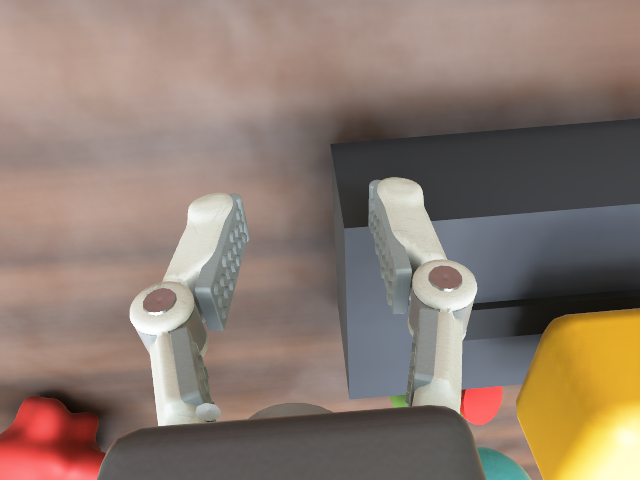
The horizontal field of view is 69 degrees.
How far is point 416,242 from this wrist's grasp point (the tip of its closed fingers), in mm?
31

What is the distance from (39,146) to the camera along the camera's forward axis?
0.534 ft

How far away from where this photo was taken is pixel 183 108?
157 mm

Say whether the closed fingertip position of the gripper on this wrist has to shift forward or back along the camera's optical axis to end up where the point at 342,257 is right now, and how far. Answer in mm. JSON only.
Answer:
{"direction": "forward", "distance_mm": 32}

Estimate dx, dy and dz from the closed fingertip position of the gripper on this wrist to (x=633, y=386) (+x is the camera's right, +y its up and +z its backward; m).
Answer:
(0.079, -0.037, 0.010)

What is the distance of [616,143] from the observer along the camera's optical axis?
0.16 m

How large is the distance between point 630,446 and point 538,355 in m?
0.03

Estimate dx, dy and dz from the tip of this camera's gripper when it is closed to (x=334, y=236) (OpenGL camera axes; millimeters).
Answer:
(10, -1, -78)

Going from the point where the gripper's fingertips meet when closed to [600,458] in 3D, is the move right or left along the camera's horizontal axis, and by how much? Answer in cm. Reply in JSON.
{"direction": "right", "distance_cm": 7.3}

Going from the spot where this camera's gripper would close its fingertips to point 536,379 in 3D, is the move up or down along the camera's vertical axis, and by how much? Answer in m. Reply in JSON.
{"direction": "down", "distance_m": 0.044}

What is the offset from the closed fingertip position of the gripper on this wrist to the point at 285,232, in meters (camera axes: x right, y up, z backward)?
(-0.010, 0.001, -0.075)

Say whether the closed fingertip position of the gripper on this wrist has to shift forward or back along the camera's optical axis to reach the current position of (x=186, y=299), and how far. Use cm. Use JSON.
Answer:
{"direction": "back", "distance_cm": 2.6}

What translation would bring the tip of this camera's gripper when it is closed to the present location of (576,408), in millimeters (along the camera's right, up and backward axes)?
(68, -45, 4)

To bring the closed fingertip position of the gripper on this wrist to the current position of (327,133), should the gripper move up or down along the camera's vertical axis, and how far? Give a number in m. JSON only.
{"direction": "up", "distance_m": 0.036}

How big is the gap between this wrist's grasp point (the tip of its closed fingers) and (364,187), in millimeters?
35

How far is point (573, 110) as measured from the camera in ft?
0.55

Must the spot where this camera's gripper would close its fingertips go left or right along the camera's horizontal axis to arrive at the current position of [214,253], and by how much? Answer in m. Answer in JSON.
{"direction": "left", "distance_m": 0.020}

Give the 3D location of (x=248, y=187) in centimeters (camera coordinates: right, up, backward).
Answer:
(-2.8, 2.0, -17.9)

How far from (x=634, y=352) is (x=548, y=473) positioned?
0.147 feet

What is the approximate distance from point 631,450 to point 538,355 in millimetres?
32
